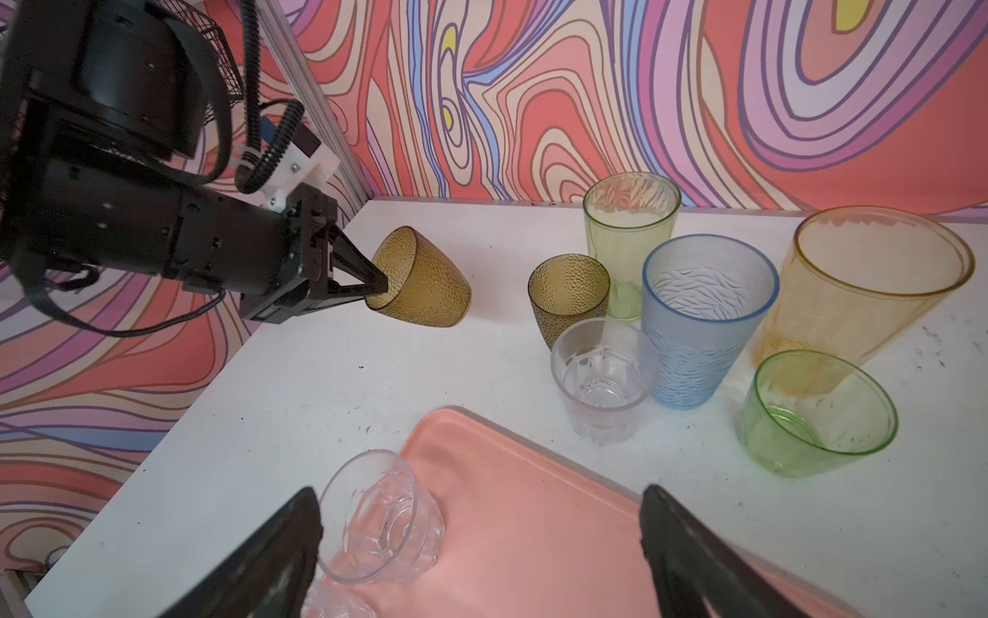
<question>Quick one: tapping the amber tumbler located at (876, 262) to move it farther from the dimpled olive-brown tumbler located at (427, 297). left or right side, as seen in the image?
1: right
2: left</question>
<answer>2</answer>
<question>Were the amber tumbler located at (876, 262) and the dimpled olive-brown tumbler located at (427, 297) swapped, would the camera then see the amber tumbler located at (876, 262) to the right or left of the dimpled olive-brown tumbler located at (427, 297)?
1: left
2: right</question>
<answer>1</answer>
